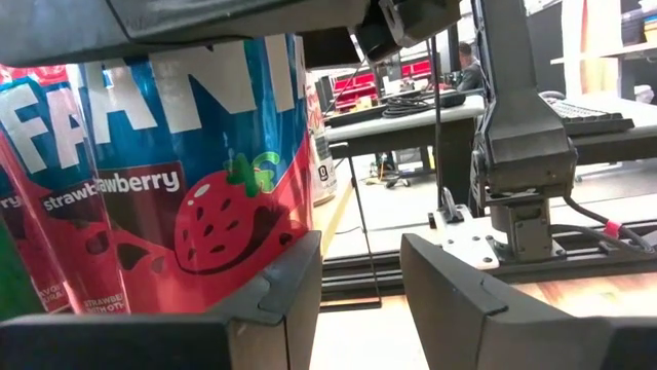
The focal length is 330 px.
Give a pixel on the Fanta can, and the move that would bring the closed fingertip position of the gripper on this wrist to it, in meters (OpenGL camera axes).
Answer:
(195,175), offset (-0.045, 0.022, 0.024)

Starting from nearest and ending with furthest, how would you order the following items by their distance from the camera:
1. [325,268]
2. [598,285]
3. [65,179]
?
[65,179] < [598,285] < [325,268]

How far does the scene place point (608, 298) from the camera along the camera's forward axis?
29.0 centimetres

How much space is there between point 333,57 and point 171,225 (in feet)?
0.289

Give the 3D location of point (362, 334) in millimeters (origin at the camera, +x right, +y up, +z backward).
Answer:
(30, -140, -316)

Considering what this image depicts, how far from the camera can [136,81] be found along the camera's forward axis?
77 millimetres

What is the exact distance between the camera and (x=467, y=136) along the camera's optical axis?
28.04 inches

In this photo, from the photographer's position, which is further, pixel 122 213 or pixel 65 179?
pixel 65 179

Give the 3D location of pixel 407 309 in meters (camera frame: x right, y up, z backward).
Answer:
(0.077, -0.124, -0.337)

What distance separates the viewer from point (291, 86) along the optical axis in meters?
0.093

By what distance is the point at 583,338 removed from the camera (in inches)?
1.52

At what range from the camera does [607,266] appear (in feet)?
1.048

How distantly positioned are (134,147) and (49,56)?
0.083 ft

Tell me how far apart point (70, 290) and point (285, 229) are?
0.342 feet

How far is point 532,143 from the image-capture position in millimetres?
300

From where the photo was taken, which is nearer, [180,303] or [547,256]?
[180,303]

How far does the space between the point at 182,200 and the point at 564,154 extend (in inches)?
12.77

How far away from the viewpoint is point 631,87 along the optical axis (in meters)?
2.554
